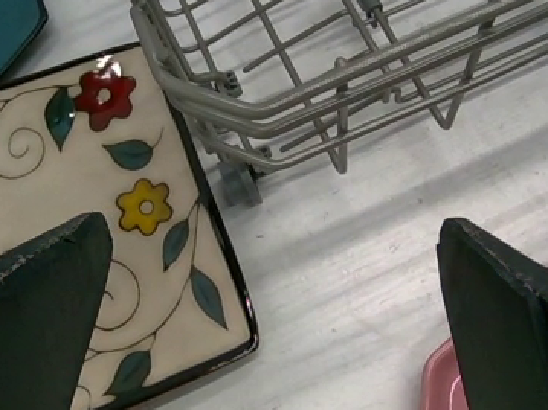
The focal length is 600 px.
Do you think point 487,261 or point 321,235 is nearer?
point 487,261

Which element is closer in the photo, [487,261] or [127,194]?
[487,261]

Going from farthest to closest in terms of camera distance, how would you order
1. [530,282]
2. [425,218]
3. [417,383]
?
[425,218] > [417,383] > [530,282]

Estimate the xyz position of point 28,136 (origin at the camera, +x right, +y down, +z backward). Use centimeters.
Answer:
(-15.0, -4.2, -36.9)

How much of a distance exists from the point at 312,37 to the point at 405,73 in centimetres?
16.9

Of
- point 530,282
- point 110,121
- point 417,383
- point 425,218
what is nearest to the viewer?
point 530,282

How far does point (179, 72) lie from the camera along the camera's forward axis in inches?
8.72

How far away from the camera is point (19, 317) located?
10.5 cm

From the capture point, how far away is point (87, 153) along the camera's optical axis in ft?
1.198

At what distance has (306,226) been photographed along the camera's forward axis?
34.9 cm

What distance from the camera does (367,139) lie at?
36.0 cm

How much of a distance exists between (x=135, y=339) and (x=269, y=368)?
2.89 inches

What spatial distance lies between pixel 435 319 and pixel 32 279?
0.837 feet

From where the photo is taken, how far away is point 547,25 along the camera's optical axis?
0.362 metres

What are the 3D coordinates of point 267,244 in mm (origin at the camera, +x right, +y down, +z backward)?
(-3, 22, -348)

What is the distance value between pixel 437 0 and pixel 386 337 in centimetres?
21.6

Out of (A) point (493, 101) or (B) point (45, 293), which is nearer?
(B) point (45, 293)

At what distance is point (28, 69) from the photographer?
404 mm

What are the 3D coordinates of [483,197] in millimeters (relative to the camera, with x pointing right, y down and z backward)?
(120, -5, -340)

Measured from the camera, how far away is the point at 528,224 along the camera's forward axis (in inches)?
13.08

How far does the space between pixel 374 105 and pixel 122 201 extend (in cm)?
16.2

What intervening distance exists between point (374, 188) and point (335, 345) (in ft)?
0.302

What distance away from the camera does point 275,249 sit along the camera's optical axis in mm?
347
